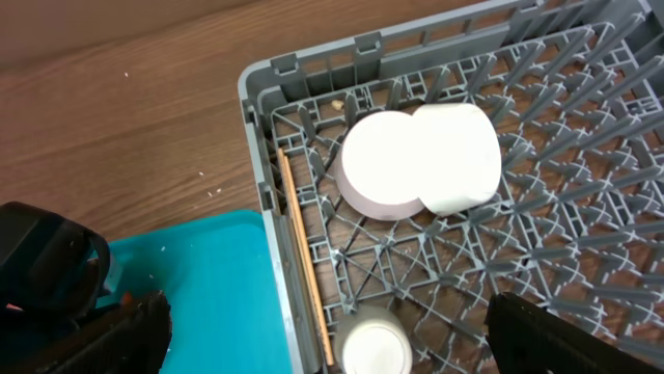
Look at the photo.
* **distance from fingertips to the dish rack near <552, 61>:** 44.8 cm
